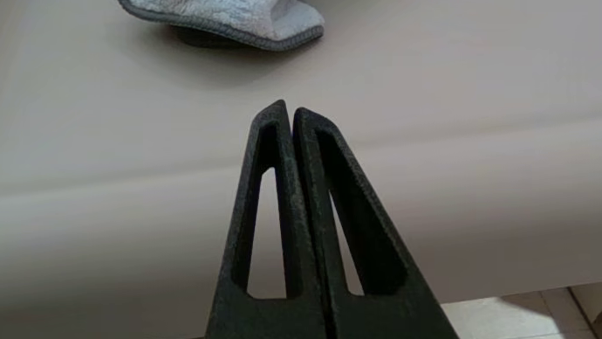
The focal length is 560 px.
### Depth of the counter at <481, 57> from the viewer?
Maybe 271 mm.

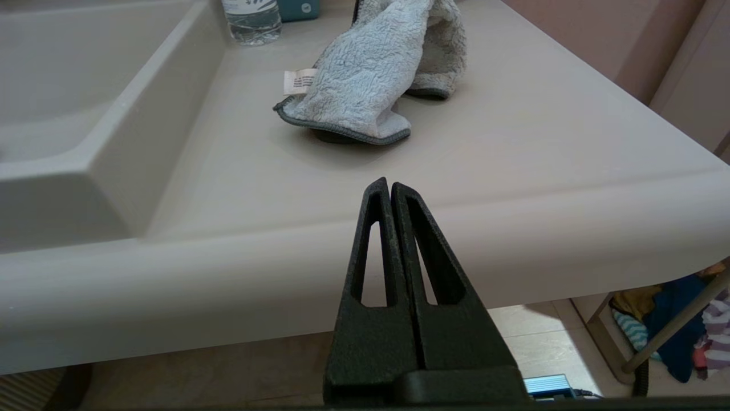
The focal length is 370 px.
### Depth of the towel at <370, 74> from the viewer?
Maybe 252 mm.

